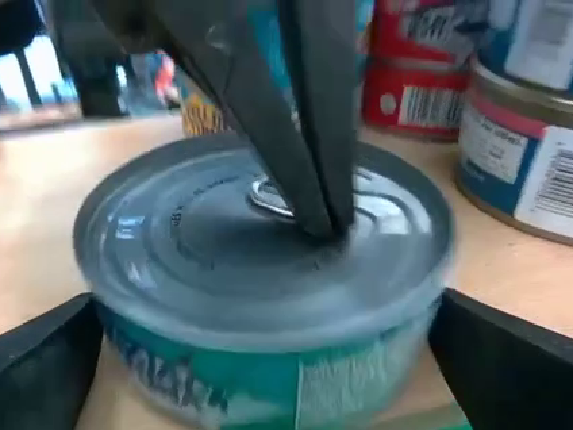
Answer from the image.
Question: Which direction, left or right, aligns the end effector with the silver-topped can at x=219, y=352?
Answer: left

